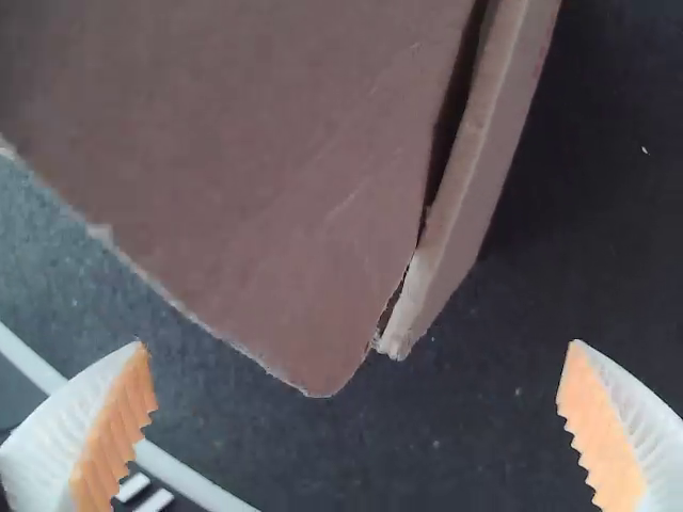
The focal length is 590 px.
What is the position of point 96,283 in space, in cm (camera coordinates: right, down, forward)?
(-13.3, 0.8, 28.4)

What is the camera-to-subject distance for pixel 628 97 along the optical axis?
176 millimetres

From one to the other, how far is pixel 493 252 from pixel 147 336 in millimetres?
173

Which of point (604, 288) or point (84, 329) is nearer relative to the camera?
point (604, 288)

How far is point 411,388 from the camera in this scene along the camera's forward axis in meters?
0.236

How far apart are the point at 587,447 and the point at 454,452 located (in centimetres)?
13.3

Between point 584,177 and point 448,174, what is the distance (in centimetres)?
8.5

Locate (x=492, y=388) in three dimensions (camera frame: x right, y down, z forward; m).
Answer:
(0.056, 0.047, 0.223)

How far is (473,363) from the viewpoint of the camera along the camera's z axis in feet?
0.732

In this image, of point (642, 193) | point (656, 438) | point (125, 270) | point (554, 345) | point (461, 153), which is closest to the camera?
point (656, 438)

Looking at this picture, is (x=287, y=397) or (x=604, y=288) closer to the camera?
(x=604, y=288)

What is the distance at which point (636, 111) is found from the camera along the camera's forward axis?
0.176 meters

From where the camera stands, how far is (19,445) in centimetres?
8.9

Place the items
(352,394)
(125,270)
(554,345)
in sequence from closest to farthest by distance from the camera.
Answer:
(554,345) → (352,394) → (125,270)

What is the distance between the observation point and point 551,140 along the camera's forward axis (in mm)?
191

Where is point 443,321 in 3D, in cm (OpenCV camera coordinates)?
(3.6, 2.0, 22.4)

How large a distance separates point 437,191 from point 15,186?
10.89 inches

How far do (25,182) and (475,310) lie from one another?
0.259 metres

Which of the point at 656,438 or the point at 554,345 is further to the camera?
the point at 554,345

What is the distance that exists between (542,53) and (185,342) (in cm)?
20.4

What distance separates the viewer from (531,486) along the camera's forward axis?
226 mm

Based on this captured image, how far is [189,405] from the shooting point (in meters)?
0.282

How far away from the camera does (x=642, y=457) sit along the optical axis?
8.7cm
